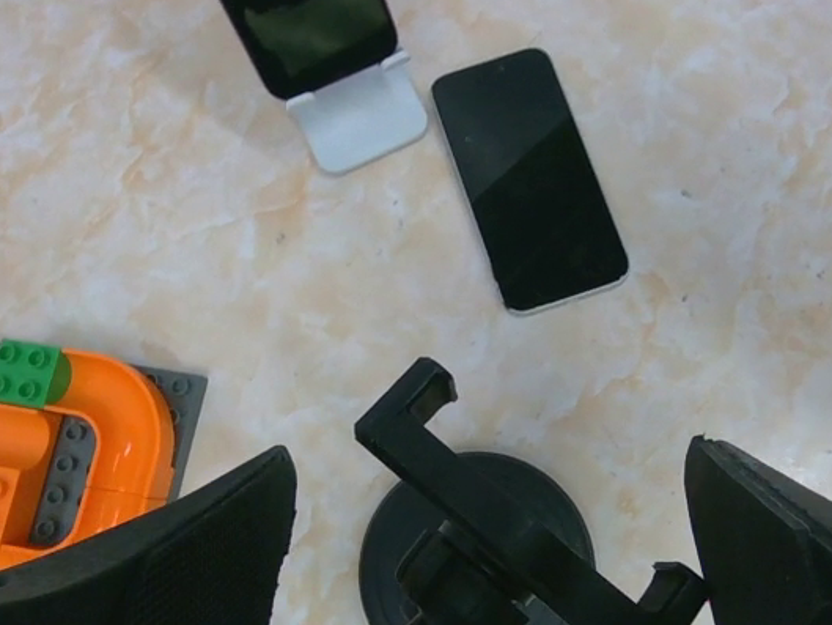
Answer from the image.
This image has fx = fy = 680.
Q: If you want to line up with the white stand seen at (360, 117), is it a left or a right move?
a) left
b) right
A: a
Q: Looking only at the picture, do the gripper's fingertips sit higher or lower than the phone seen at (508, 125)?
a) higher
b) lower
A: b
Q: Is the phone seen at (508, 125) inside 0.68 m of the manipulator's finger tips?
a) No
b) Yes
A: b
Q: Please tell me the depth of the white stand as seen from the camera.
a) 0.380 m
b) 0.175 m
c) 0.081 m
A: a
